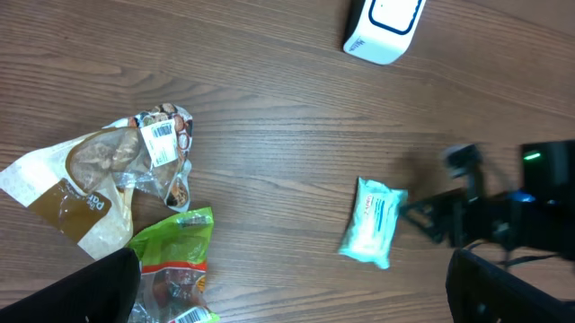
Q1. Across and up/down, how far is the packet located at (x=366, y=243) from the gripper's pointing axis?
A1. The in-plane displacement from the gripper axis to the packet located at (x=366, y=243) amounts to 12.4 centimeters right and 25.1 centimeters down.

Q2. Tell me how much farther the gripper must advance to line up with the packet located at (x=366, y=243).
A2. 29.2 centimeters from the fingertips.

